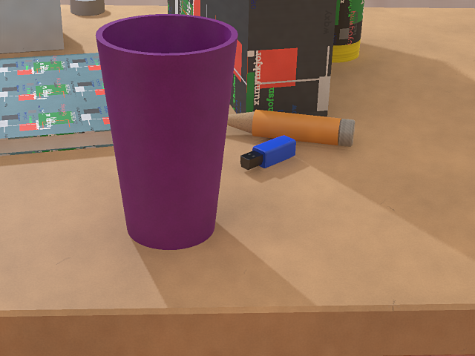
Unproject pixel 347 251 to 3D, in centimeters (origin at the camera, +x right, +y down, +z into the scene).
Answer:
(5.6, 3.7, 39.1)

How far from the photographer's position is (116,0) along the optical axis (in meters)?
3.84

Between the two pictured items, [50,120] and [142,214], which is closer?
[142,214]

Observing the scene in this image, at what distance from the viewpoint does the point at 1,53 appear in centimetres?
65.4

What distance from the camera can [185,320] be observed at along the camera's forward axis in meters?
0.35

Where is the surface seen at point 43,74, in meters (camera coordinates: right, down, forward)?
(-0.145, -0.077, 0.578)

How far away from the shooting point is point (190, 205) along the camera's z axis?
0.38 meters

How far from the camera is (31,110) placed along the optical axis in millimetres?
515

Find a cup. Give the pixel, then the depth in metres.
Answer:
(168, 121), 0.349 metres

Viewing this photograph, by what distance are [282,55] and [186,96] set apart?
0.18 meters

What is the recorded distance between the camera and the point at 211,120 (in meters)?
0.36

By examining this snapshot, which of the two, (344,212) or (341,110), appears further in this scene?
(341,110)

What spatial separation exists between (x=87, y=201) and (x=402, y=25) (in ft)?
1.45

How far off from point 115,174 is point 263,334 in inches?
6.12

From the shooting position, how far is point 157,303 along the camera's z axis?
349 mm

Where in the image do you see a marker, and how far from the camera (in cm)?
(295,127), 49.9 cm

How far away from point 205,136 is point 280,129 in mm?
147

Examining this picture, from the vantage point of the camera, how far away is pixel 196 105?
34.9cm

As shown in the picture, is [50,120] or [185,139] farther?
[50,120]
